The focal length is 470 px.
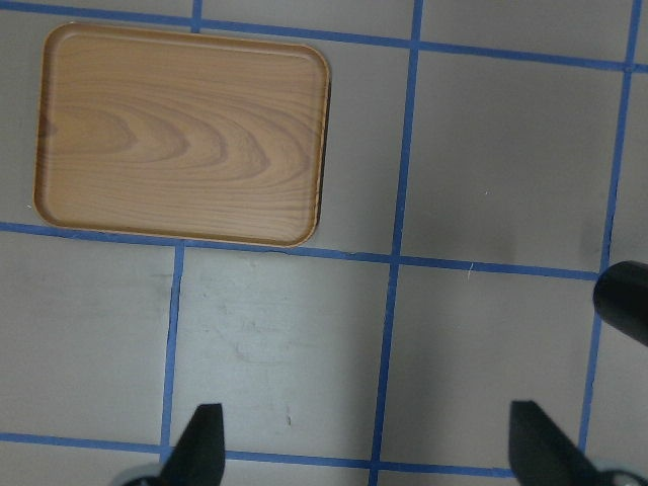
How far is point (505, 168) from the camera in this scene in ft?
1.751

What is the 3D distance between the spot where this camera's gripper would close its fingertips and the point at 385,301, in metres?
0.381

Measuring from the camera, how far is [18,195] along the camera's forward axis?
0.519 m

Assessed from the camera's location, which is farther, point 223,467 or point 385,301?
point 385,301

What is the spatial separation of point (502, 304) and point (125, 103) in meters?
0.482

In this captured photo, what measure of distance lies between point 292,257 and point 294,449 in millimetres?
223

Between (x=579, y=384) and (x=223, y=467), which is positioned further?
(x=579, y=384)

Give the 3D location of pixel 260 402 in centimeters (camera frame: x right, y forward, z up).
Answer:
(-7.8, 53.9, -18.5)

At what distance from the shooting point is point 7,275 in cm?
52.4

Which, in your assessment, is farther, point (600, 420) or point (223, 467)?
point (600, 420)

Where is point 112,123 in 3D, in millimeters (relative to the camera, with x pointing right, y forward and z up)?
(-238, 518, 132)

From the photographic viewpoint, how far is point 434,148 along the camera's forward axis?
531mm

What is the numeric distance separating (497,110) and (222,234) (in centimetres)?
34.1

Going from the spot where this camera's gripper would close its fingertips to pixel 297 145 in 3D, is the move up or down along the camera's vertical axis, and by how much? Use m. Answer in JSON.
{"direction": "up", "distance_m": 0.167}

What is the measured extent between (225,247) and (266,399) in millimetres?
181

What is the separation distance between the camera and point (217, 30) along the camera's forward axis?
0.517 meters

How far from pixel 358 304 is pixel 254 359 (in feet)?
0.444

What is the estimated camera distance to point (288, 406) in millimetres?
540

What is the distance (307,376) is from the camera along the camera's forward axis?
21.23 inches

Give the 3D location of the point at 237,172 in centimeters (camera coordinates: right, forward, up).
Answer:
(-10.2, 52.5, 7.8)

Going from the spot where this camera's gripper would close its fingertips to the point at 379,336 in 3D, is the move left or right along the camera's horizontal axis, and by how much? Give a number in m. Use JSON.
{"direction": "right", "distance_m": 0.047}

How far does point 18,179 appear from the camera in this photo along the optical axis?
1.700 feet

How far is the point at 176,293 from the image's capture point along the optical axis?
0.530m

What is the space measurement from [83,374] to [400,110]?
46.7 centimetres

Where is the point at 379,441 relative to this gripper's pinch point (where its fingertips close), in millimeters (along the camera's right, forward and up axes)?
(47, 385, -174)
